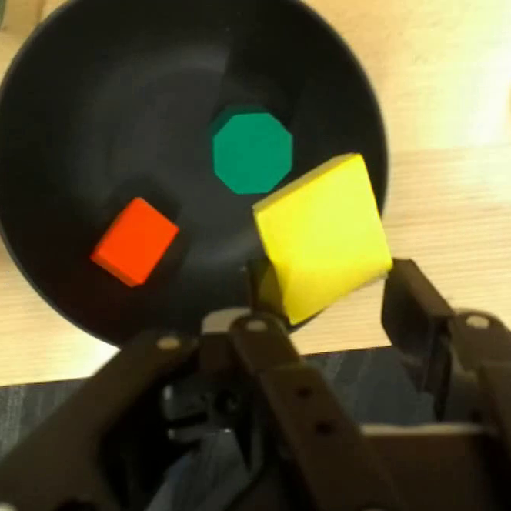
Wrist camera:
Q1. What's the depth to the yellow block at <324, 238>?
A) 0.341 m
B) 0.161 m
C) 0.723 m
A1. B

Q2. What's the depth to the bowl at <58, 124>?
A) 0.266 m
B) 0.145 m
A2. A

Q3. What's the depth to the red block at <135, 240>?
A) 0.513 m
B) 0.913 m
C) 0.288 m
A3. C

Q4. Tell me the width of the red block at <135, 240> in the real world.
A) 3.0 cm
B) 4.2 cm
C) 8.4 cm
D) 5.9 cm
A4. A

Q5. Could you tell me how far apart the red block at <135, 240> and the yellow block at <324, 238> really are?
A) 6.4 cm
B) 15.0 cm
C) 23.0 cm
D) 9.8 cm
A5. B

